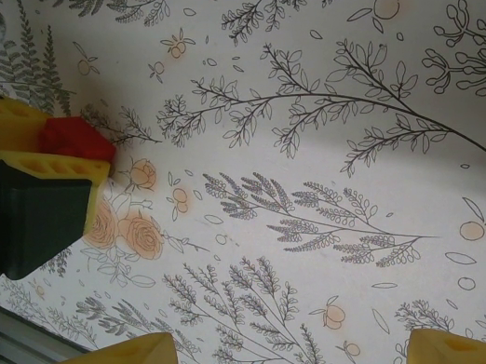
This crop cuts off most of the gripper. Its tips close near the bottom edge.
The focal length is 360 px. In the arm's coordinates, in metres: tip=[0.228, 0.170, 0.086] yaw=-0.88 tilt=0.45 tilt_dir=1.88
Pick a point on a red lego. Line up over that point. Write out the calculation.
Red lego: pixel (71, 137)
Going straight down, the gripper lands at: (361, 245)
Offset right in the picture ≈ -0.149 m
Offset up in the picture ≈ 0.047 m
Picture right, in the arm's axes = (cos(yaw), sin(yaw)) = (cos(-0.88), sin(-0.88)) = (0.637, -0.771)
Picture up, in the arm's axes = (-sin(yaw), cos(yaw)) = (0.771, 0.637)
Move = offset right × picture right + offset up × picture up = -0.149 × (0.637, -0.771) + 0.047 × (0.771, 0.637) = (-0.059, 0.145) m
New position = tip + move = (0.228, 0.170) + (-0.059, 0.145) = (0.169, 0.315) m
Length of the move = √((-0.059)² + 0.145²) = 0.157 m
Lined up before moving (within 0.02 m)? 0.157 ≥ 0.02, so no
